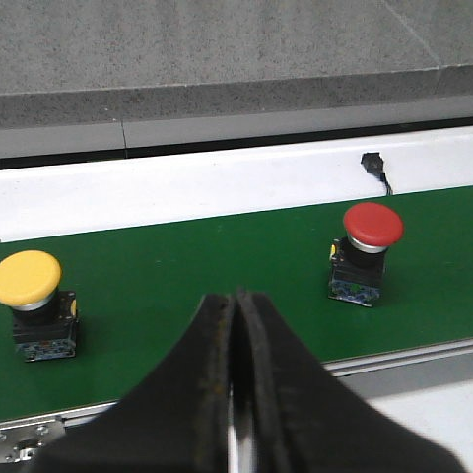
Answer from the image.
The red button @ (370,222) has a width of 4 cm.
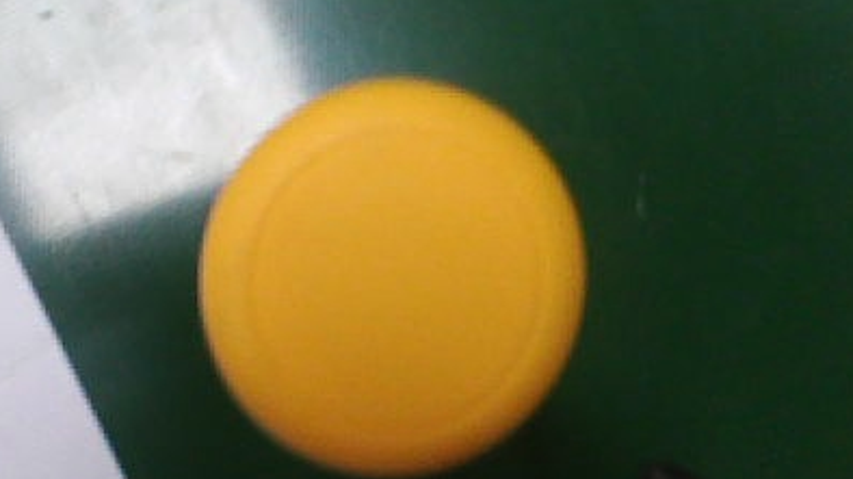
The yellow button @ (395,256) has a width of 4 cm.
